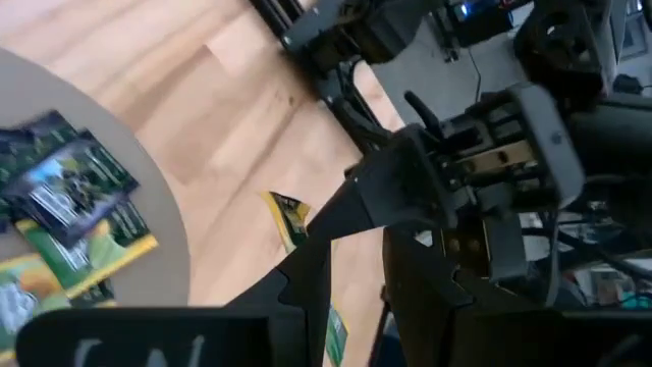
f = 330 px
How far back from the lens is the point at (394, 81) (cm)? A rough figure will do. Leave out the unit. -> 256
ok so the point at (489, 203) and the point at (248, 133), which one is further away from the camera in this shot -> point at (248, 133)
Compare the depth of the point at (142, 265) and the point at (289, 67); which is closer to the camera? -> point at (142, 265)
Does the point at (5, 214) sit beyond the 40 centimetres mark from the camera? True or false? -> false
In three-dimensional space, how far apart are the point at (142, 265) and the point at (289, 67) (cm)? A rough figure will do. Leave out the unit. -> 34
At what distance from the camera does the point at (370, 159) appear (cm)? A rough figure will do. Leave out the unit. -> 20
